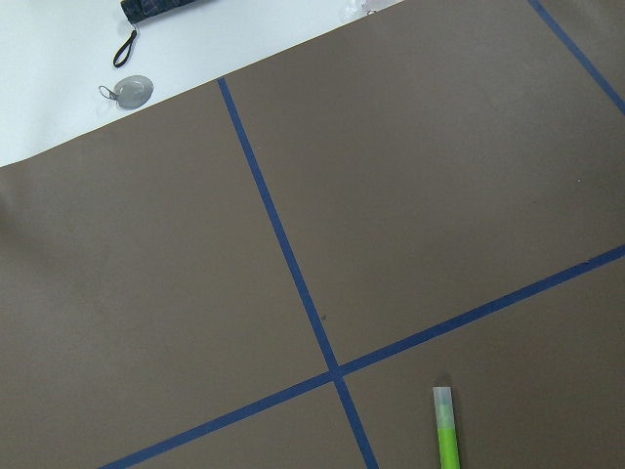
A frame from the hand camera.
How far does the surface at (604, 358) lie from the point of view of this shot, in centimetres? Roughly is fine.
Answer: 41 centimetres, roughly.
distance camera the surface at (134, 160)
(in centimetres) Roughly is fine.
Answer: Estimated at 57 centimetres.
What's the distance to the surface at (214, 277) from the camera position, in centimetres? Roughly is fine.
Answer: Maybe 49 centimetres.
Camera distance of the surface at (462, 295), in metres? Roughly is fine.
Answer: Depth: 0.45 metres.
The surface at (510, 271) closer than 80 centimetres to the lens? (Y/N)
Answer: Y
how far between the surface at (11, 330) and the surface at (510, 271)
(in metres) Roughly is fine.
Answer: The distance is about 0.54 metres.
